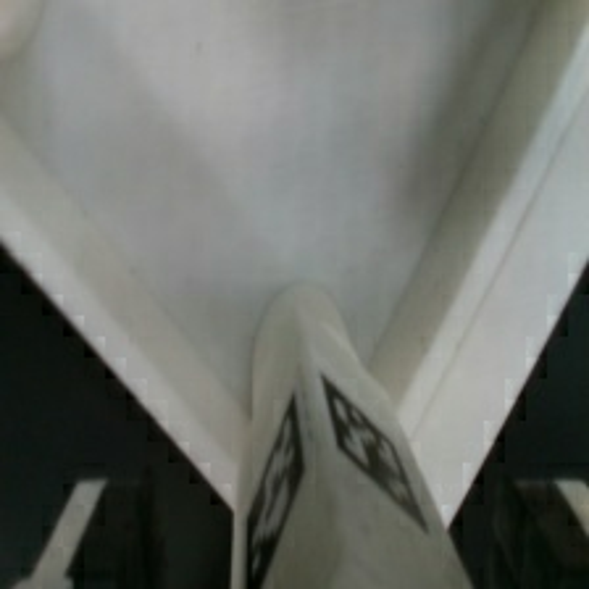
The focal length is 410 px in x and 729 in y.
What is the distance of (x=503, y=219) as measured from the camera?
119 millimetres

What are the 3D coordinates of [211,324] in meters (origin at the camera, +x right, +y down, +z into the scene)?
(-0.029, 0.007, 0.140)

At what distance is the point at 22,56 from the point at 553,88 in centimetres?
15.4

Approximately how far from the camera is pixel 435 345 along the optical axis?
12.2 centimetres

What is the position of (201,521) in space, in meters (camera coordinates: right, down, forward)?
(-0.035, 0.047, 0.150)

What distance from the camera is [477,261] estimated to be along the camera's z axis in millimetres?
120

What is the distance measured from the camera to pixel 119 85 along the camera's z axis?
0.127 meters

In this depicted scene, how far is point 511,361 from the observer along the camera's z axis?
12.5cm

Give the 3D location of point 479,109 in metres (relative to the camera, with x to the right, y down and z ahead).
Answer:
(0.061, -0.034, 0.140)

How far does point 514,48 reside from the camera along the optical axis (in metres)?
0.139

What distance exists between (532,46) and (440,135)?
0.032 m

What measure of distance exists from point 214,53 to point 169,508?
8.9 centimetres

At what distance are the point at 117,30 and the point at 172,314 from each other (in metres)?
0.051

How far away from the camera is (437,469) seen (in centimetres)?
12.7

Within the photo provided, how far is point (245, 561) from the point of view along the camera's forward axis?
8.5 cm

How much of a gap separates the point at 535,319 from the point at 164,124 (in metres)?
0.117

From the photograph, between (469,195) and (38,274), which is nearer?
(38,274)

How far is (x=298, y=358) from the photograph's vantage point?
9.6 cm

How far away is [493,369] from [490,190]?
0.030m

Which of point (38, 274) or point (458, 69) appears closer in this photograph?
point (38, 274)
